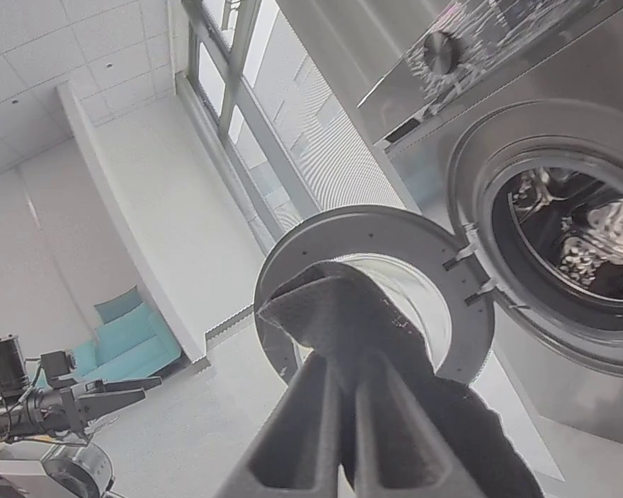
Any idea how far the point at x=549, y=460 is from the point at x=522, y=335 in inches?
12.0

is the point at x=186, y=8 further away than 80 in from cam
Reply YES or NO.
YES

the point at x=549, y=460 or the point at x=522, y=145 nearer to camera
point at x=522, y=145

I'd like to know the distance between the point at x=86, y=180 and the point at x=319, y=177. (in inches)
115.3

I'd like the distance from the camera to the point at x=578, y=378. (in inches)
22.1

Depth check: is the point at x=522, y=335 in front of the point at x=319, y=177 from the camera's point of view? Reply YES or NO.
YES

